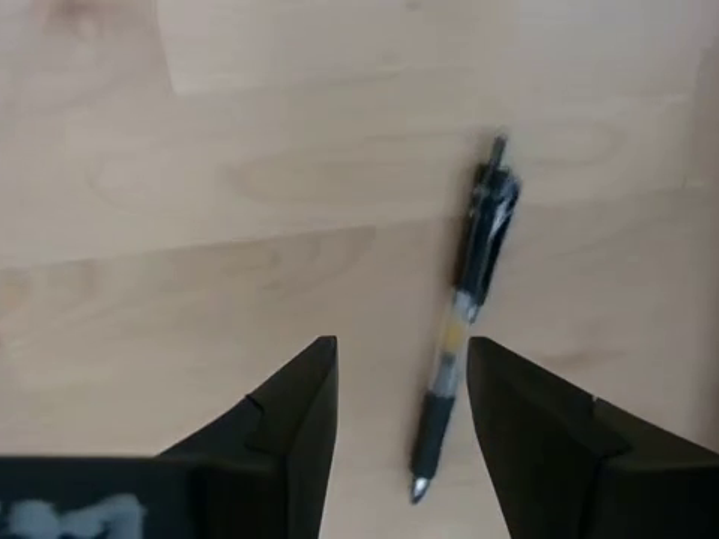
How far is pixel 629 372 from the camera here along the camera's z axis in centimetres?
19.3

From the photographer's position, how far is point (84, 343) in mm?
171

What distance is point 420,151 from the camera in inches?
6.15

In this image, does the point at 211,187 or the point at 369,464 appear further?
the point at 369,464

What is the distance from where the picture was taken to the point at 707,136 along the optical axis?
16.1 centimetres

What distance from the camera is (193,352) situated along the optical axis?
6.91 inches

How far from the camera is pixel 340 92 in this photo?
14.8 cm

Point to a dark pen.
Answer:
[463,330]

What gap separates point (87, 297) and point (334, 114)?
104mm

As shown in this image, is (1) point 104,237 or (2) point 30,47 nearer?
(2) point 30,47

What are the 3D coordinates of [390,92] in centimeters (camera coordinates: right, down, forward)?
(0.9, -5.4, 14.9)

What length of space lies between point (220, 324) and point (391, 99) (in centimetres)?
9.6

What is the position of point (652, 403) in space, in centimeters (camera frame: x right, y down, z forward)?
(12.0, 5.5, 19.9)

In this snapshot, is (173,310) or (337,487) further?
(337,487)

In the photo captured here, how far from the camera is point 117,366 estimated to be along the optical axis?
0.574 ft

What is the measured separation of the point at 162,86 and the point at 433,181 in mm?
88

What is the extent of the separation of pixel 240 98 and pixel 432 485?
170 millimetres

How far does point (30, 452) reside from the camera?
18.6 centimetres
